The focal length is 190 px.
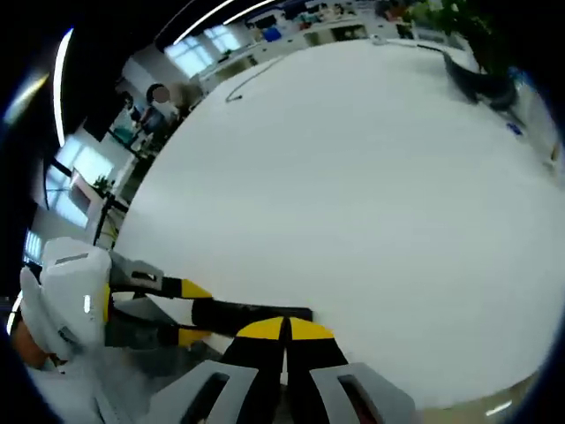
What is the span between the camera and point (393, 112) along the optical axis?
0.211 meters

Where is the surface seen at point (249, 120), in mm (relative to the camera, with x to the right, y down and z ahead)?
(-80, -247, 376)

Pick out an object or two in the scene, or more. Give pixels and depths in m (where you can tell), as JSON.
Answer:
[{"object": "cable", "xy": [241, 86]}, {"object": "remote", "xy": [252, 313], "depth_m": 0.161}]

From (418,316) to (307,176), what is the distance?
7.73 inches

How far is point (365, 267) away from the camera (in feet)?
0.499

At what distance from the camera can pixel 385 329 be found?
0.399 feet

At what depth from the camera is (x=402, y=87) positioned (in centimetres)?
22.8

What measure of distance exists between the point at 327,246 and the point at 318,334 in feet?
0.334

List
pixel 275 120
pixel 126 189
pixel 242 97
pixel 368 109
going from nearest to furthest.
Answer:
pixel 368 109, pixel 275 120, pixel 242 97, pixel 126 189

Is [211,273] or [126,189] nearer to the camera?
[211,273]

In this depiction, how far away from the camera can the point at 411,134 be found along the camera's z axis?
0.599 ft

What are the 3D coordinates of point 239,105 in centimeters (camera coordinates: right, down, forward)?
(-13.4, -36.7, 46.5)

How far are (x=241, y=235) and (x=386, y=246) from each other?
16.7 cm

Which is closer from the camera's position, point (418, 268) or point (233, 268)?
point (418, 268)

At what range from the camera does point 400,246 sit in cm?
14.5

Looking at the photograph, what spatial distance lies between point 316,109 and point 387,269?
11.57 inches

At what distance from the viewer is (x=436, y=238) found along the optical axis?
0.129 metres

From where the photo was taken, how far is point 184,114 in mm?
1678
